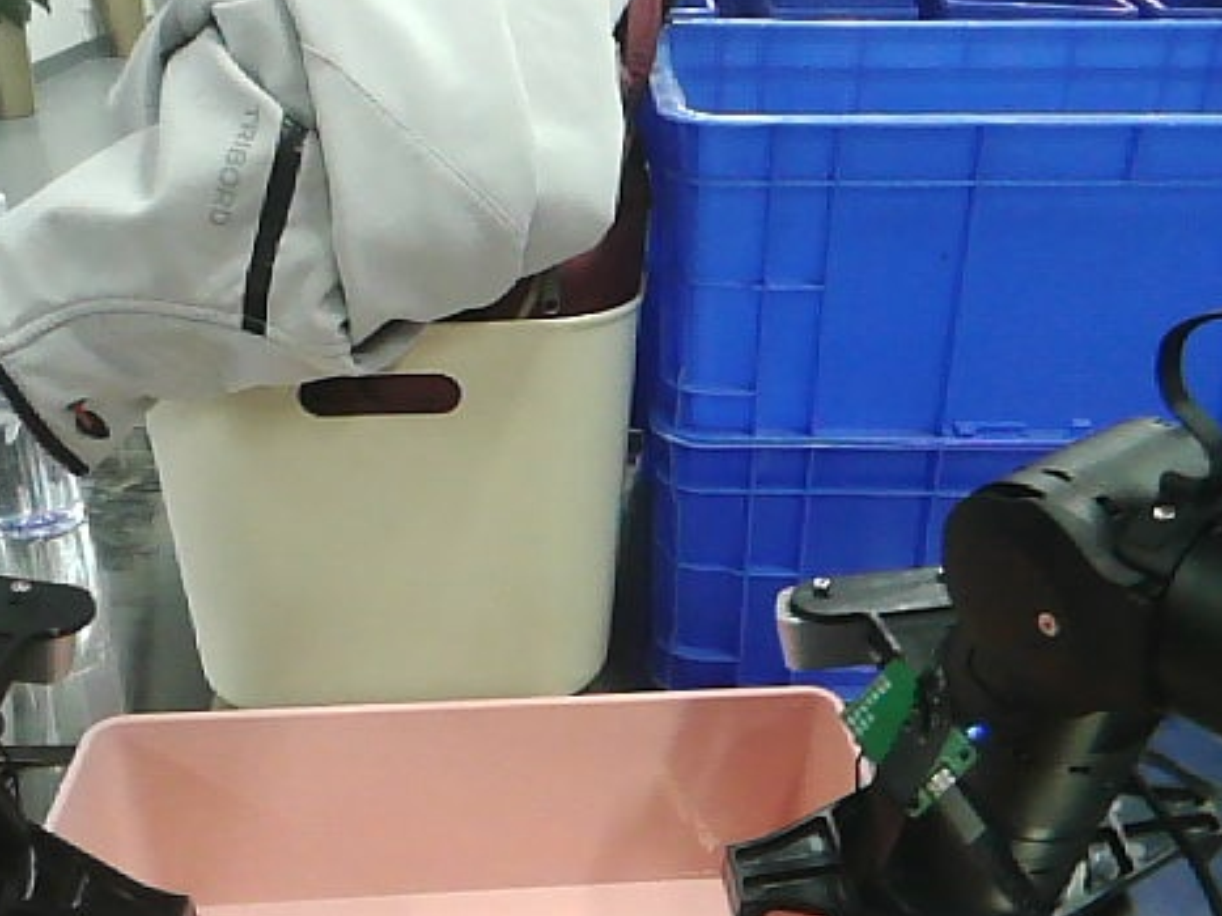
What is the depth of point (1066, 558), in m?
0.287
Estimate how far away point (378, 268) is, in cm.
49.9
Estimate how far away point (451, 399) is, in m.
0.626
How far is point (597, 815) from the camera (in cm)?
58.0
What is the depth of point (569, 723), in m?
0.560
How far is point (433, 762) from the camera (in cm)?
56.2
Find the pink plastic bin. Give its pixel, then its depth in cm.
(409, 912), 58.4 cm
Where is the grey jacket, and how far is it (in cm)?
(346, 113), 48.1 cm
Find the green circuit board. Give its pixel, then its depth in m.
(888, 702), 0.378 m
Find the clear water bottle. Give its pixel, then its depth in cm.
(35, 506), 89.4 cm
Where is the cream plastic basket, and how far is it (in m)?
(435, 519), 0.650 m
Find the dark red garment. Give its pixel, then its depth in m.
(608, 281), 0.638 m
